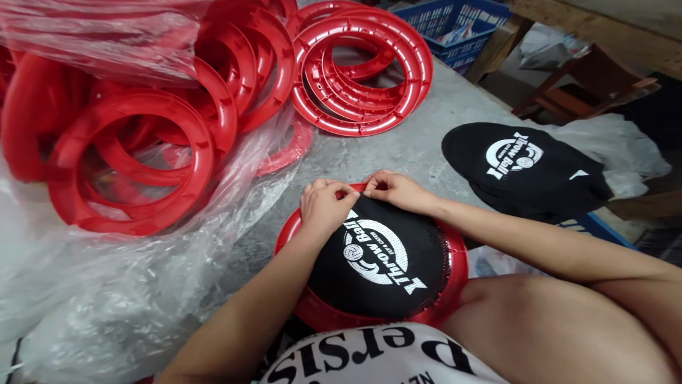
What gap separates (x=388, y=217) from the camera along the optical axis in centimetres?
32.6

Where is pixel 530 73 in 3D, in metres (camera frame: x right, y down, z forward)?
(1.581, -1.309, 1.455)

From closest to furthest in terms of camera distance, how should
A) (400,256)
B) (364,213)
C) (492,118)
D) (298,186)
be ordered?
(400,256), (364,213), (298,186), (492,118)

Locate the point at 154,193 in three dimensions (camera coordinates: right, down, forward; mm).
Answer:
(-348, 3, 379)

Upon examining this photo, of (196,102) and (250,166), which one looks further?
(196,102)

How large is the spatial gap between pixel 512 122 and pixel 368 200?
441 millimetres

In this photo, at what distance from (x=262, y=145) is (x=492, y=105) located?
0.57m

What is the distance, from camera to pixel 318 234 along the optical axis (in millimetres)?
263

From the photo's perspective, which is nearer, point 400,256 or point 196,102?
point 400,256

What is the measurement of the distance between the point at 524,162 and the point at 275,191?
1.637 ft

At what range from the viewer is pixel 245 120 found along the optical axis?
0.36m

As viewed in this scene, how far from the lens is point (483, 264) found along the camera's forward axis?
908 mm

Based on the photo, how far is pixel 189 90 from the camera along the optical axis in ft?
1.33

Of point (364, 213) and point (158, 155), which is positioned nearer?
point (364, 213)

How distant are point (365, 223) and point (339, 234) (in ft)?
0.16

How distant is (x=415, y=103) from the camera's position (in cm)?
42.2

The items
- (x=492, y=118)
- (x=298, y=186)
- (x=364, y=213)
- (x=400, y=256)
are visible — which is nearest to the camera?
(x=400, y=256)

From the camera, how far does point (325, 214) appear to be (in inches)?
10.77

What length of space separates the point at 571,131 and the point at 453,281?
3.506ft

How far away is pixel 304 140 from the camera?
0.41 metres

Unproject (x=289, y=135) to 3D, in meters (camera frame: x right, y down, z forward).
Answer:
(-0.110, -0.160, 0.405)

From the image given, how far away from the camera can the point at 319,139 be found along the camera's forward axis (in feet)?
1.45

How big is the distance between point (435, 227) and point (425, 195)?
0.08 metres
